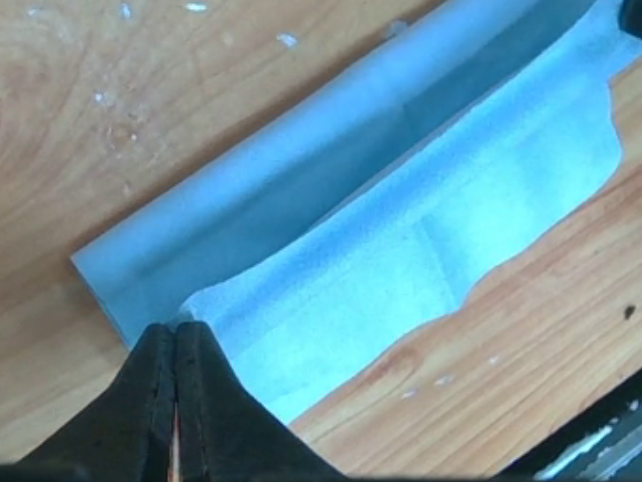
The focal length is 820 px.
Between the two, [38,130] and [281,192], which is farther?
[281,192]

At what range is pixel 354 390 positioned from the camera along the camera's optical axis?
205 millimetres

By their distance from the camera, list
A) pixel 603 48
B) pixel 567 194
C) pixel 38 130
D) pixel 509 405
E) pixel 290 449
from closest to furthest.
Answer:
pixel 290 449
pixel 38 130
pixel 603 48
pixel 567 194
pixel 509 405

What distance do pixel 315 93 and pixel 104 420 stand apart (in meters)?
0.097

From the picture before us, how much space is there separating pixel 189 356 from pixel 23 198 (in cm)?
4.9

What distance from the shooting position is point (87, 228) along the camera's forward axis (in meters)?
0.152

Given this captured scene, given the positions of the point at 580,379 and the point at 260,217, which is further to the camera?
the point at 580,379

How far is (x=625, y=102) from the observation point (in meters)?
0.223

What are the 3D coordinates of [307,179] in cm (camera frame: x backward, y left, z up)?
(-17.2, 0.3, 1.3)

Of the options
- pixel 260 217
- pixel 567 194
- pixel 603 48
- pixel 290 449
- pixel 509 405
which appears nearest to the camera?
pixel 290 449

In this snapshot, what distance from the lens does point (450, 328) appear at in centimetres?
21.6

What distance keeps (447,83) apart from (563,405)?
0.117 meters

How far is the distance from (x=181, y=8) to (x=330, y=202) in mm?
53

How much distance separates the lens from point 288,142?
167 millimetres

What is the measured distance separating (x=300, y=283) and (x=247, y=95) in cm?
4.3

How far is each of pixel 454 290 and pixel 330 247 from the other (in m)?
0.042

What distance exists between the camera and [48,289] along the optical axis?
0.151 metres

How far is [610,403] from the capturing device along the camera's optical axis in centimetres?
27.0

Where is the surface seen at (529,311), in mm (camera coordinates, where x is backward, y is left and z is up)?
(-231, -55, -19)

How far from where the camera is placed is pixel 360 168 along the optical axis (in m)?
0.179

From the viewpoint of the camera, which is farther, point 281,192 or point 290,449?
point 281,192

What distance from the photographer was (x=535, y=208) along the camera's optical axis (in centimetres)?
21.2

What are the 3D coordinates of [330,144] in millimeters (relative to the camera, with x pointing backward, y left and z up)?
(-172, -1, 20)
